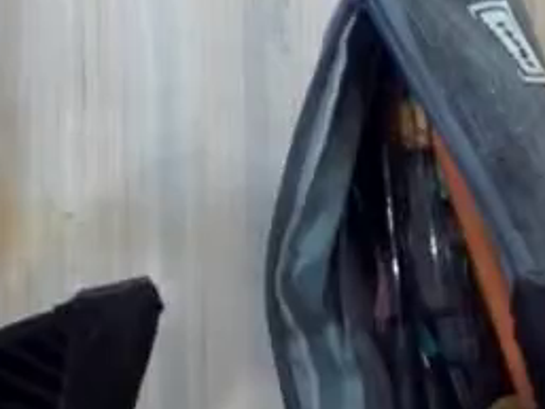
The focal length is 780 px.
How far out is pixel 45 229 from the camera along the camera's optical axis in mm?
402

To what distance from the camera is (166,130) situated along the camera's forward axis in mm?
381

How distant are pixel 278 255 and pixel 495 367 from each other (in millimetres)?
96

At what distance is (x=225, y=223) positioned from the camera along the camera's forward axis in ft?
1.191

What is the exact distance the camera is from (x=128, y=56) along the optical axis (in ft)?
1.292

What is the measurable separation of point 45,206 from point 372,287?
189mm

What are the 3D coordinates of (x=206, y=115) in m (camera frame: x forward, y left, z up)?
(0.373, 0.031, 0.042)

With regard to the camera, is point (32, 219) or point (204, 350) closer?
point (204, 350)

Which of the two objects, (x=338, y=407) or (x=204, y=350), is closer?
(x=338, y=407)

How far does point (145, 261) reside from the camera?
377 mm

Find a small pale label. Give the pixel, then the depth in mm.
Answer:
(507, 41), 274 mm

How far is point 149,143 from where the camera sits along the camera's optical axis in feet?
1.260

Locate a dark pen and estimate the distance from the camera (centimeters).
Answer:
(401, 276), 29.3 centimeters

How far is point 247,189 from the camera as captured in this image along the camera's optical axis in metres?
0.360

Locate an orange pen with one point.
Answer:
(495, 293)

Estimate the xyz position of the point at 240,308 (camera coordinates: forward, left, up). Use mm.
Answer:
(355, 14, -48)

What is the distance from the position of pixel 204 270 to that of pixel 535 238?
180mm

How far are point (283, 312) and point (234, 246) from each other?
0.114 m

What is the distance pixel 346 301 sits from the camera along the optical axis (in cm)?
28.5
